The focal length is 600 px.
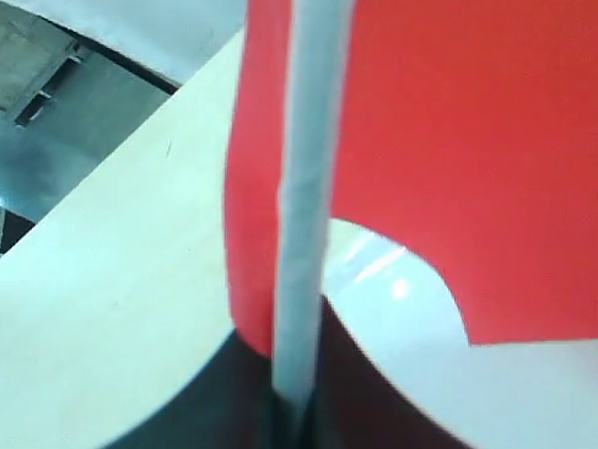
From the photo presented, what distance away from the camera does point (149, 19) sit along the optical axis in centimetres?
106.5

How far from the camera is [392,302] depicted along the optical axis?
0.257 meters

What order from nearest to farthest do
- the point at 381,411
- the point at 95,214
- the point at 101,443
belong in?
the point at 381,411 → the point at 101,443 → the point at 95,214

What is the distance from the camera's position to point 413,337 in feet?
0.799

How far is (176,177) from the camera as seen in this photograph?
47.0 cm

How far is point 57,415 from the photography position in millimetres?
458

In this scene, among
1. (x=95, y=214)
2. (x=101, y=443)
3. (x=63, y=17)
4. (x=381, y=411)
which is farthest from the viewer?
(x=63, y=17)

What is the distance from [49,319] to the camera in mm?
546

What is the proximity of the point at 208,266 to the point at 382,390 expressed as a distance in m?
0.305

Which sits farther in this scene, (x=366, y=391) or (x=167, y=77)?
(x=167, y=77)

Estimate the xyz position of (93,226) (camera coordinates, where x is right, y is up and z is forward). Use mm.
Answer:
(-191, -2, 558)

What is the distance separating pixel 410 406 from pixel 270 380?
0.062 feet

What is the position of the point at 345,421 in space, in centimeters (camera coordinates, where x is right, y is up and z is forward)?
(0.6, -2.3, 7.5)

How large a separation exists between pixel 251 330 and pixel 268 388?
0.017 meters

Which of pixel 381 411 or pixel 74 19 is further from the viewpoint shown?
pixel 74 19

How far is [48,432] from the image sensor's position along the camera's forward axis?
0.457m

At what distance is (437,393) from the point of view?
8.90 inches

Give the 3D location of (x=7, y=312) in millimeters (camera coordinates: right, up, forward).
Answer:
(-312, -94, 647)

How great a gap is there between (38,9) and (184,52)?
264 millimetres

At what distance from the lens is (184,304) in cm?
38.3

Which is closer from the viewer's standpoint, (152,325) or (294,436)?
(294,436)

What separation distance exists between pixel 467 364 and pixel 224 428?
0.167 meters

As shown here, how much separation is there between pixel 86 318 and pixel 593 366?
39.5cm
